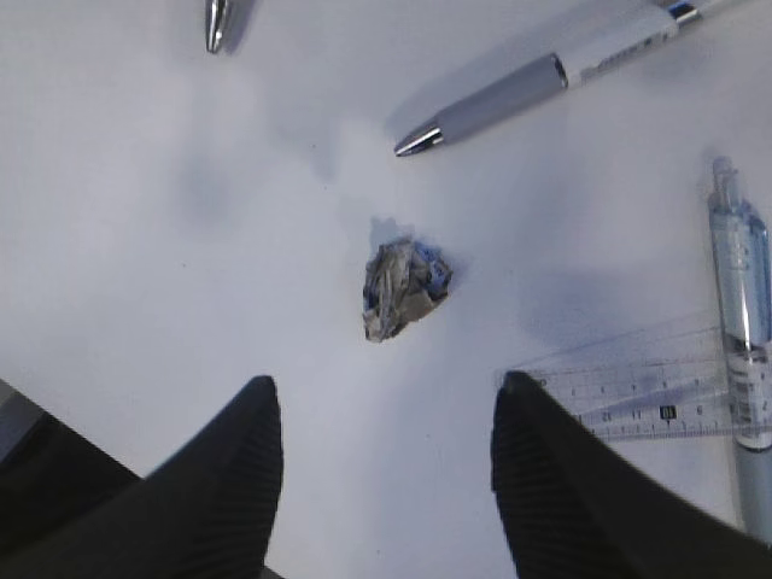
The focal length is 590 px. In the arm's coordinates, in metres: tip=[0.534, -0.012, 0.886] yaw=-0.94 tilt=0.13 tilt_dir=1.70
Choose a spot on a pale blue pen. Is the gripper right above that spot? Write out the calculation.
Pale blue pen: at (747, 314)
Where the gripper would land: (406, 257)
Gap right in the image: about 0.110 m
Gap up in the image: about -0.015 m
Image right, in the arm's axes = (cos(yaw), sin(yaw)) = (cos(-0.94), sin(-0.94)) = (0.590, -0.808)
Image up, in the arm's axes = (-sin(yaw), cos(yaw)) = (0.808, 0.590)
Move = gap right * image right + gap up * image up = 0.110 * (0.590, -0.808) + (-0.015) * (0.808, 0.590) = (0.053, -0.098) m
New position = tip + move = (0.534, -0.012) + (0.053, -0.098) = (0.587, -0.110) m
Length of the move = sqrt(0.053^2 + (-0.098)^2) = 0.111 m
Lined up (within 0.02 m)? 0.111 >= 0.02, so no
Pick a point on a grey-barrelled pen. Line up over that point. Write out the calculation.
Grey-barrelled pen: at (531, 88)
Where the gripper would land: (406, 257)
Gap right in the image: about 0.037 m
Gap up in the image: about 0.054 m
Image right, in the arm's axes = (cos(yaw), sin(yaw)) = (cos(-0.94), sin(-0.94)) = (0.590, -0.808)
Image up, in the arm's axes = (-sin(yaw), cos(yaw)) = (0.808, 0.590)
Move = gap right * image right + gap up * image up = 0.037 * (0.590, -0.808) + 0.054 * (0.808, 0.590) = (0.065, 0.002) m
New position = tip + move = (0.534, -0.012) + (0.065, 0.002) = (0.599, -0.010) m
Length of the move = sqrt(0.065^2 + 0.002^2) = 0.065 m
Lined up to begin with (within 0.02 m)? 0.065 >= 0.02, so no
